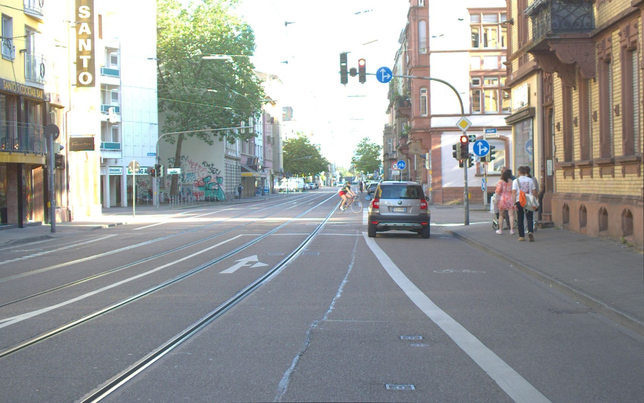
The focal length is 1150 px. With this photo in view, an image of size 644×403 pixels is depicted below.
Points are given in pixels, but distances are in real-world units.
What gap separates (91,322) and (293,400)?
5993 mm

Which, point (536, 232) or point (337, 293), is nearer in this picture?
point (337, 293)

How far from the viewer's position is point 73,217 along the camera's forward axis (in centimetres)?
4866

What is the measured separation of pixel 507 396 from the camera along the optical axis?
8726 millimetres

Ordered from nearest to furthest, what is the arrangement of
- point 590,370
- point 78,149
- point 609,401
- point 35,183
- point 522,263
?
point 609,401 → point 590,370 → point 522,263 → point 35,183 → point 78,149

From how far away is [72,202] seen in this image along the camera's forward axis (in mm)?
49577

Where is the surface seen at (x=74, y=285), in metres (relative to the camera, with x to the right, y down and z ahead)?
(-4.09, 1.46, 19.18)

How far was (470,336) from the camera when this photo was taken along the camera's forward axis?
1201cm

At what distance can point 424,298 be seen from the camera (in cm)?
1574

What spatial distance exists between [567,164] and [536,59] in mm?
4779

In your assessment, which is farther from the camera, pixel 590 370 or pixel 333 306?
pixel 333 306

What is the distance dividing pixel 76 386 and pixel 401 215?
76.6 ft

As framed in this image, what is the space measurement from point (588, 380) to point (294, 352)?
2997 millimetres

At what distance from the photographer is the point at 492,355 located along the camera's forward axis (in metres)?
10.8

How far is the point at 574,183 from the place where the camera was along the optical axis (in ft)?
100

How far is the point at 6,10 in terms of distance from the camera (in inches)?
1573

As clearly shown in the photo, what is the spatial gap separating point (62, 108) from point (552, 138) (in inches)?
910

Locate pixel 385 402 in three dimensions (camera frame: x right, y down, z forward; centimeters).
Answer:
(49, 152, 860)

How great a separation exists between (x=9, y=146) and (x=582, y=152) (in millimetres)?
20203

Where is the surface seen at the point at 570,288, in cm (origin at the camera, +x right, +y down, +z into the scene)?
(366, 132, 1677)

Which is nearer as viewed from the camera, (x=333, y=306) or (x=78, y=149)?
(x=333, y=306)

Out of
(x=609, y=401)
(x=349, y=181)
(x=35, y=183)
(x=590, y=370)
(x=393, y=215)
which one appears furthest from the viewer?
(x=349, y=181)

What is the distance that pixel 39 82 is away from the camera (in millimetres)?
43512
